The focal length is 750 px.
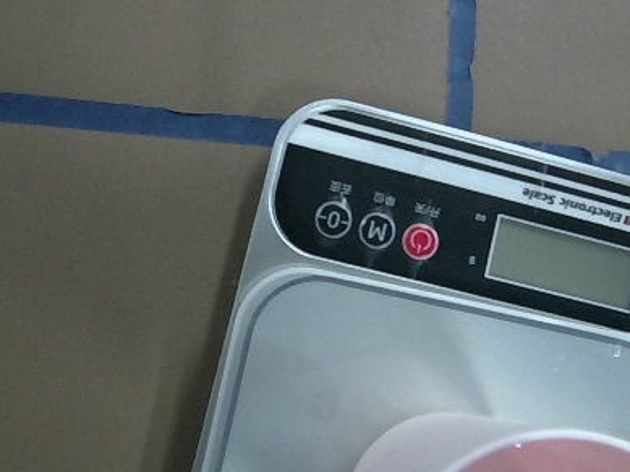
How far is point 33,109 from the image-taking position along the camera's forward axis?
25.2 cm

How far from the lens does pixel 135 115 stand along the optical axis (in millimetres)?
255

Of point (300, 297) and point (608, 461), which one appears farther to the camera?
point (300, 297)

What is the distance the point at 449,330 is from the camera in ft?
0.755

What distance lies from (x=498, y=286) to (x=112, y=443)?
13.6cm

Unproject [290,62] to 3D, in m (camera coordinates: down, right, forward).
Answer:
(-0.060, -0.008, 0.262)

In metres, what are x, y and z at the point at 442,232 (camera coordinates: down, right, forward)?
(-0.001, 0.041, 0.242)

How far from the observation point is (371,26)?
26.6 cm

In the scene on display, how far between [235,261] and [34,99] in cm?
8.5

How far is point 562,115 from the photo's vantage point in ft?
0.892

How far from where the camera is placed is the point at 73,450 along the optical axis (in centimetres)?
24.8

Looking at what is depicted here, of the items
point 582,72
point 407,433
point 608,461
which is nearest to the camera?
point 608,461

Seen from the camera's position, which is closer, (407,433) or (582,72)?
(407,433)

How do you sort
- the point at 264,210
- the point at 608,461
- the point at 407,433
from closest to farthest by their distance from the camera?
the point at 608,461
the point at 407,433
the point at 264,210

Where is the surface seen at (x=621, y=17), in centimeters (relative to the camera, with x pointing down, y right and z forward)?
(-8.2, 11.4, 27.6)

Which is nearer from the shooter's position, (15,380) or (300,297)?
(300,297)

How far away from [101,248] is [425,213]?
0.352 ft

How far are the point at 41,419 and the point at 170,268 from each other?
0.207ft

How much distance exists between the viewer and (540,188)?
24.7 centimetres

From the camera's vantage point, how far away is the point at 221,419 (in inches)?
8.68

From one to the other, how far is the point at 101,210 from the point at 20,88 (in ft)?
0.158

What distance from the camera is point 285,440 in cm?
22.2

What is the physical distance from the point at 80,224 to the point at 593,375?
0.172 meters
